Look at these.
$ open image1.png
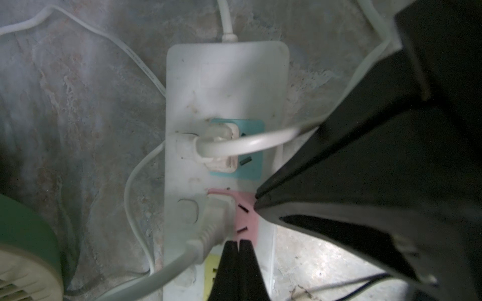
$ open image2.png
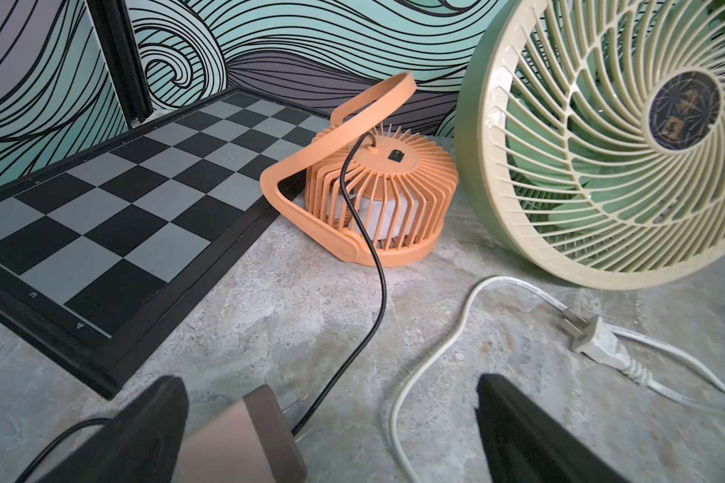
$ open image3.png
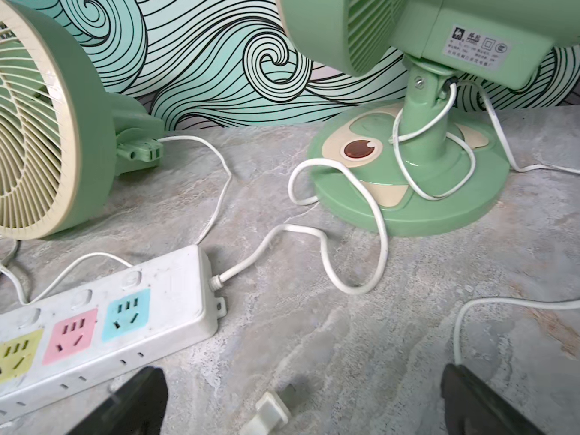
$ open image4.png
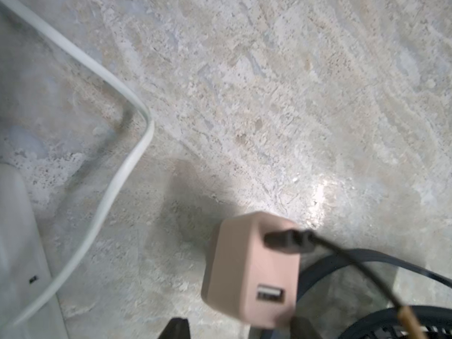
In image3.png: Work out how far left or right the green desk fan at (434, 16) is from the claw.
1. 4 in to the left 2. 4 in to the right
2. 4 in to the right
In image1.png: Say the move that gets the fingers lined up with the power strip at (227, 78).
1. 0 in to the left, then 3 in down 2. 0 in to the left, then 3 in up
2. 0 in to the left, then 3 in up
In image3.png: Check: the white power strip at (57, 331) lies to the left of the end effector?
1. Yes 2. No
1. Yes
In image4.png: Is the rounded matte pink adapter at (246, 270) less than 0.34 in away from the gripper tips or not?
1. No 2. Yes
1. No
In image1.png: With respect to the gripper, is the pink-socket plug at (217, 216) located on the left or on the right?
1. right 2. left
2. left
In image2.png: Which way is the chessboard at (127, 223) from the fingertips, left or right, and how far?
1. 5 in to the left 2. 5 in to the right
1. 5 in to the left
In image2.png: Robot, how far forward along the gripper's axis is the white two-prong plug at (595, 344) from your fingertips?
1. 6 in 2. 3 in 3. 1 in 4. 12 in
2. 3 in
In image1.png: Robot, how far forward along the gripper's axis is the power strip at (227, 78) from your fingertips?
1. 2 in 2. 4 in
1. 2 in
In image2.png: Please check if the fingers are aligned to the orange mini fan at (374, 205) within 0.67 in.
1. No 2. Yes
1. No
